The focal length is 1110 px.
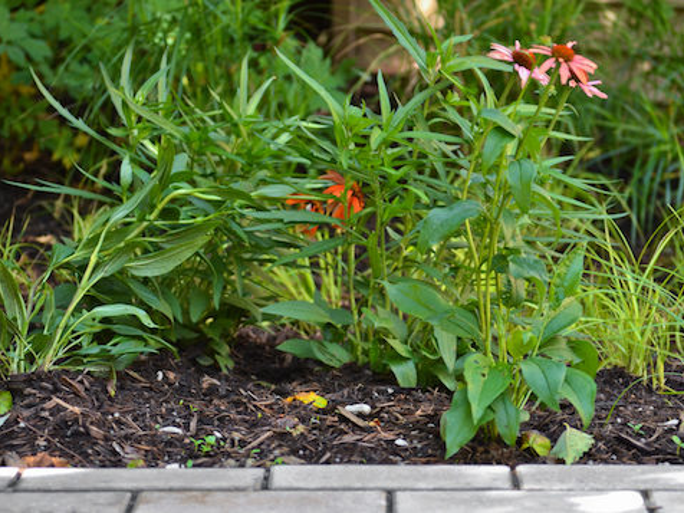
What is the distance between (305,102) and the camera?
4.01 metres

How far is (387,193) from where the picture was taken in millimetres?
2500

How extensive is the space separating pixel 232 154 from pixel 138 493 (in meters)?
0.92

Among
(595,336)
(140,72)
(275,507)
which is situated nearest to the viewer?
(275,507)

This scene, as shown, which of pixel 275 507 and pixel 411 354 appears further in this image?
pixel 411 354

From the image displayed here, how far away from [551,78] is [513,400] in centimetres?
68

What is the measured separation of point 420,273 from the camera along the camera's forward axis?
9.88ft

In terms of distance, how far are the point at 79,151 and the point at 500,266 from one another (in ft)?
8.93

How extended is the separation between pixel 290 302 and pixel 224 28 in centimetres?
166

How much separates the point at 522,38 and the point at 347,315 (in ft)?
6.43

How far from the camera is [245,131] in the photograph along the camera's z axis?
2.76m

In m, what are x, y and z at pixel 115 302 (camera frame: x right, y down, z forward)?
(-0.53, 0.11, 2.63)

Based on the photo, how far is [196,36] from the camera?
3.92 metres

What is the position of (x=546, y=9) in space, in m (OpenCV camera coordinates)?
(0.78, -0.94, 4.20)

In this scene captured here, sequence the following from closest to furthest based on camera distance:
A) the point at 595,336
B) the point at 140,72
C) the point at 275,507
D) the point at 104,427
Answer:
the point at 275,507 → the point at 104,427 → the point at 595,336 → the point at 140,72

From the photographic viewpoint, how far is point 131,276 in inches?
103

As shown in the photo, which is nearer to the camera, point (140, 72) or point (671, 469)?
point (671, 469)

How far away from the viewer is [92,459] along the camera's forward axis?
224cm

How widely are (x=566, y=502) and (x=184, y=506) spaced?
679 millimetres

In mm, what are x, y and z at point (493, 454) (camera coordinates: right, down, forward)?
(307, 402, 2242)

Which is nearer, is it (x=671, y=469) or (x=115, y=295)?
(x=671, y=469)

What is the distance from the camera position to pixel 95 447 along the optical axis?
2274mm

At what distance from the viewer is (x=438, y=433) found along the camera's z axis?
7.75 ft
